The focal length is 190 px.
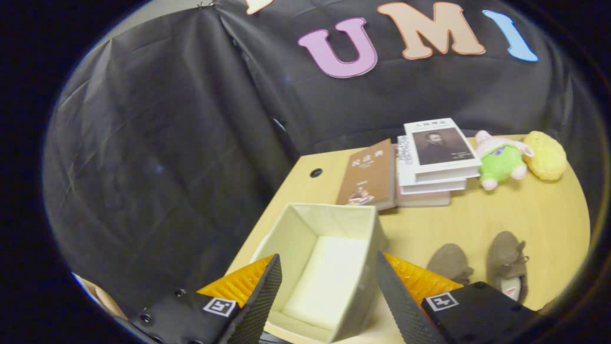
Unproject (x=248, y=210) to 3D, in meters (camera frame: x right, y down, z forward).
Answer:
(-0.280, 0.207, 0.885)

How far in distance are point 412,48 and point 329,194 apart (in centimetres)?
75.6

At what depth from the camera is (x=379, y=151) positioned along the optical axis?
1.949 feet

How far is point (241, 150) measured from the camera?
911mm

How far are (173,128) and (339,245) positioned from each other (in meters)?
0.74

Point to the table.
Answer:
(537, 216)

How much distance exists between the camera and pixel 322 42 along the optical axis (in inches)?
26.25

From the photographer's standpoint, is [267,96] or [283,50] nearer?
[283,50]

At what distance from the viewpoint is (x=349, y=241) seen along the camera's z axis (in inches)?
16.61

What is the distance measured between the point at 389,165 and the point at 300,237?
1.051ft

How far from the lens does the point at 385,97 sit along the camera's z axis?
0.75 metres

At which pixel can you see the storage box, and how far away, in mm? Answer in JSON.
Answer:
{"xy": [325, 269], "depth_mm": 388}

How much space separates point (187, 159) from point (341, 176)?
61.1 centimetres

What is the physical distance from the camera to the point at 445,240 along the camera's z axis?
0.31 meters

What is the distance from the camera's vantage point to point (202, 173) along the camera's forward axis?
0.72 m

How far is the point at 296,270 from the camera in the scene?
0.39m

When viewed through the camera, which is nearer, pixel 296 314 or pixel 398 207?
pixel 296 314

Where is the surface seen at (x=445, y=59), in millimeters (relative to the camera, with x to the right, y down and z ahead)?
(529, -538, 488)
